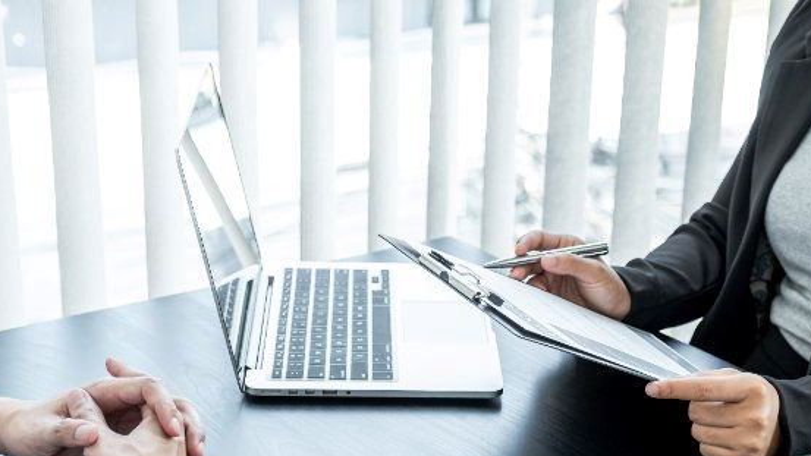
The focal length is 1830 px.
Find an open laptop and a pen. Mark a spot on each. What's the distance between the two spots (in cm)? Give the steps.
Open laptop: at (323, 298), depth ≈ 144.3 cm
Pen: at (540, 254), depth ≈ 146.5 cm
Difference in the image plane ≈ 17.6 cm
Depth difference = 146.5 - 144.3 = 2.2 cm
Total distance = √(difference in the image plane² + depth difference²) = √(17.6² + 2.2²) = 17.7 cm
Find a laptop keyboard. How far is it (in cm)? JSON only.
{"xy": [333, 326], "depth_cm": 138.8}
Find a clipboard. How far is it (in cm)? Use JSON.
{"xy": [550, 315], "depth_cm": 128.7}
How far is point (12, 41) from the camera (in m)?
1.78
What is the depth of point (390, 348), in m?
1.36
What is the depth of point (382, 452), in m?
1.24
